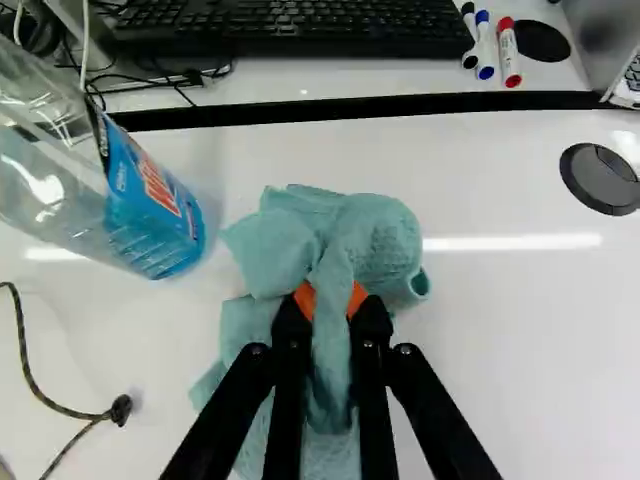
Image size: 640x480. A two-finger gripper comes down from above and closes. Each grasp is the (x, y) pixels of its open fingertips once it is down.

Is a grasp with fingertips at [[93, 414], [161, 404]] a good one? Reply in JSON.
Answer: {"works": true}

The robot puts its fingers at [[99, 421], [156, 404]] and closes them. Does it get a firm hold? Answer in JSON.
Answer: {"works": true}

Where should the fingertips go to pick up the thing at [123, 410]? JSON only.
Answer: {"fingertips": [[107, 411], [146, 404]]}

